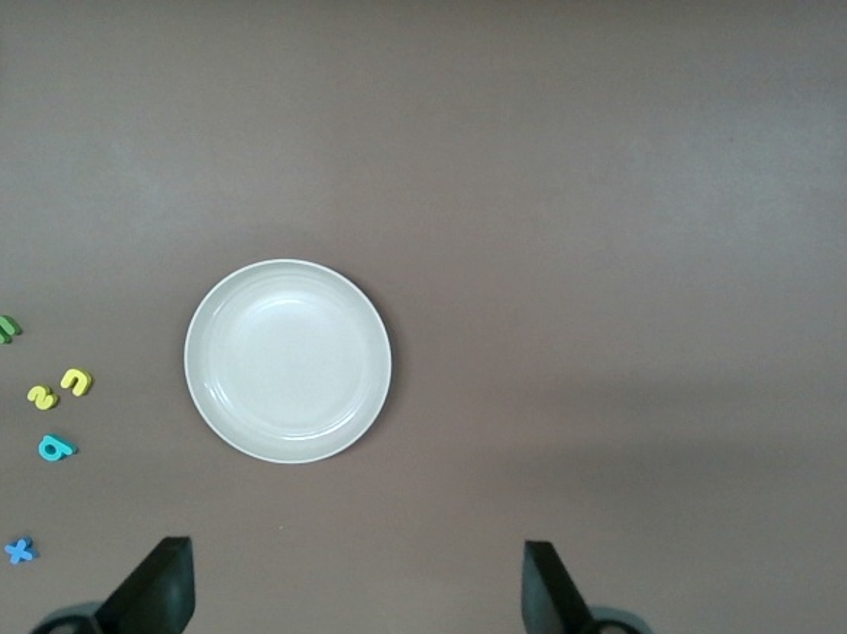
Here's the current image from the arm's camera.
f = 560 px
Tell me which way, left or right, the TCP should go for the plate near [285, 346].
A) right
B) left
B
Please estimate how far the plate near [285, 346] lies ahead of the gripper tips along its pointing axis.
A) 84 centimetres
B) 39 centimetres
B
